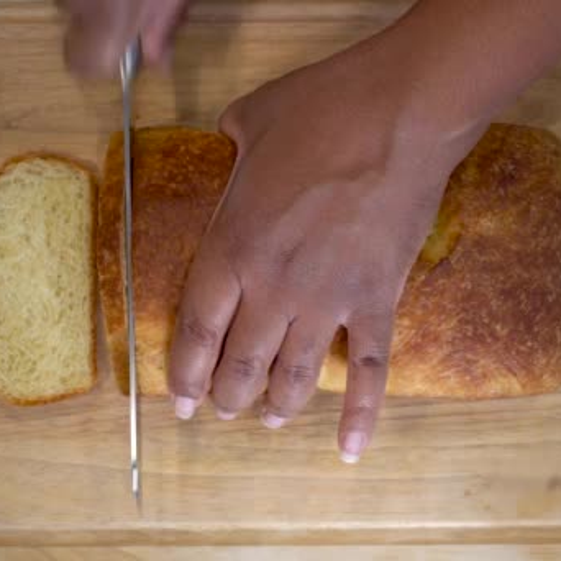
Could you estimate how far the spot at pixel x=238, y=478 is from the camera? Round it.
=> 67 cm
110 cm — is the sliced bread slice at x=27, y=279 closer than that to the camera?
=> yes
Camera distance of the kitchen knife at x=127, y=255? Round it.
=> 61 cm
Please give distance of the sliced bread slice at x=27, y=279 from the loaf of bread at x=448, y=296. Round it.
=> 19 cm
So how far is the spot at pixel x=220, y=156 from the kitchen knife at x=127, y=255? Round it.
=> 6 cm
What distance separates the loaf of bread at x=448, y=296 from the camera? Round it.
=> 62 cm
